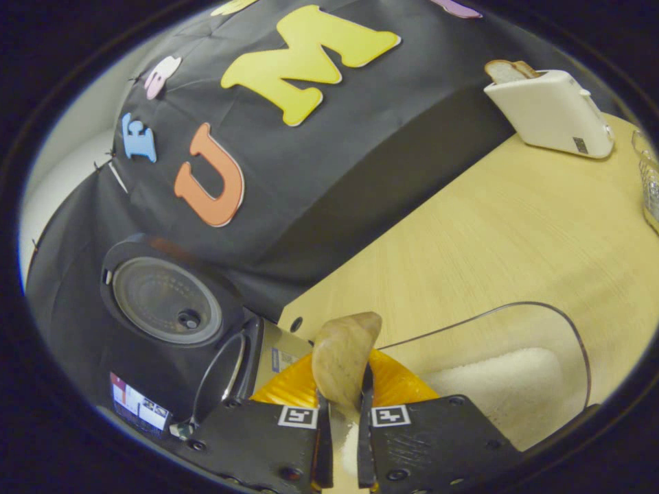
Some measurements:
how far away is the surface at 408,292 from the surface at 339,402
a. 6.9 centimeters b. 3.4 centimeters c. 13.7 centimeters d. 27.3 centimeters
d. 27.3 centimeters
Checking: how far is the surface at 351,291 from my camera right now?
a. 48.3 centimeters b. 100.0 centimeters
a. 48.3 centimeters
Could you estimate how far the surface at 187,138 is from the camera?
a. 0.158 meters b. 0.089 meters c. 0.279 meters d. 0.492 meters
d. 0.492 meters
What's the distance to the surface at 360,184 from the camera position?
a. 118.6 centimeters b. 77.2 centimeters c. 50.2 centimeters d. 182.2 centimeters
c. 50.2 centimeters
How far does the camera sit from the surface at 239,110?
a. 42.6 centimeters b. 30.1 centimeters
a. 42.6 centimeters
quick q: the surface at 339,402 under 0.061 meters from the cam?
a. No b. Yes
a. No
